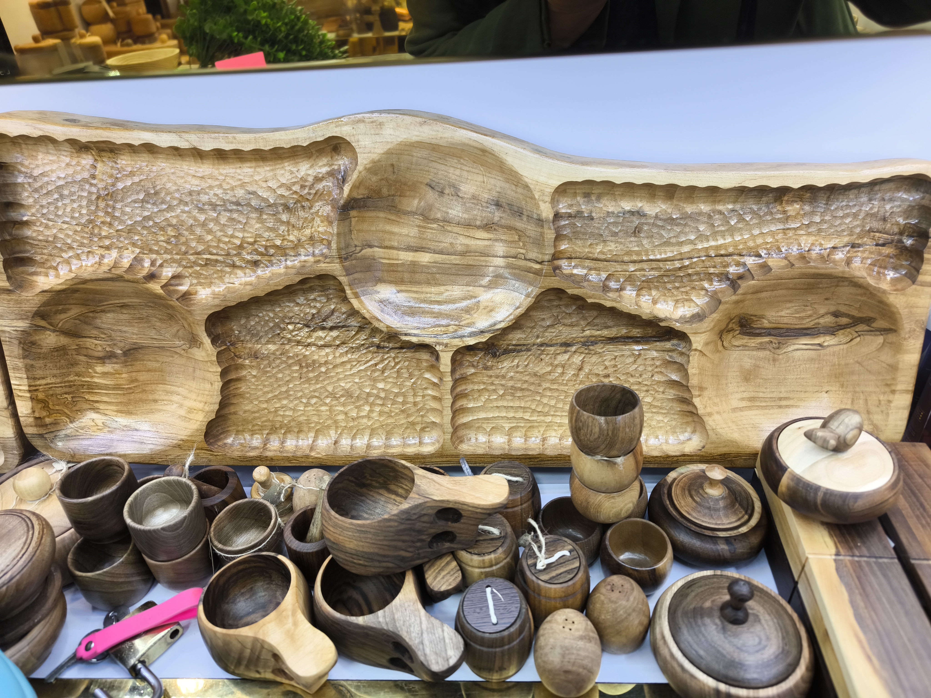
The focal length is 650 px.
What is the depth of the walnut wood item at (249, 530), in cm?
58.2
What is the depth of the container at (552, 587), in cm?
53.4
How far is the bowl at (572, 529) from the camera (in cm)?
58.6
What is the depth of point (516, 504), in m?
0.626
